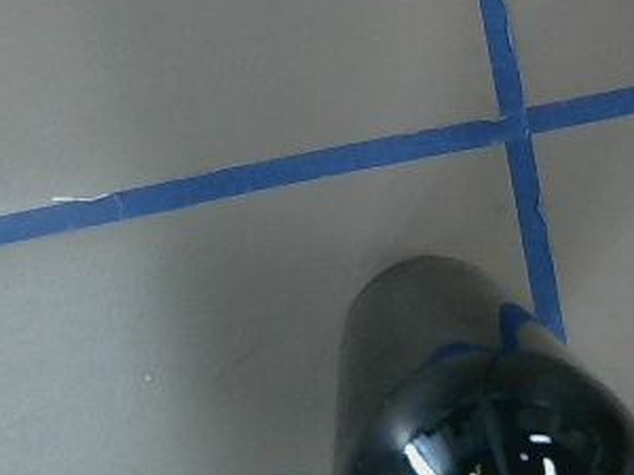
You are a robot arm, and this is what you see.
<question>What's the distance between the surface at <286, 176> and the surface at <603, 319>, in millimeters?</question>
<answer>128 mm</answer>
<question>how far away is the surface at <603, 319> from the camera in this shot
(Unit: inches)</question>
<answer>14.0 in</answer>
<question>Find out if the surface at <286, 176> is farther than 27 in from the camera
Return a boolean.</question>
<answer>False</answer>
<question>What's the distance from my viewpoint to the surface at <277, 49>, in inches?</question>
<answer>13.5 in</answer>
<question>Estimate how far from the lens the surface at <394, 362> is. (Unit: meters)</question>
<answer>0.249 m</answer>
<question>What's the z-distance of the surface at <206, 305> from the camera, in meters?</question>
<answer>0.356 m</answer>
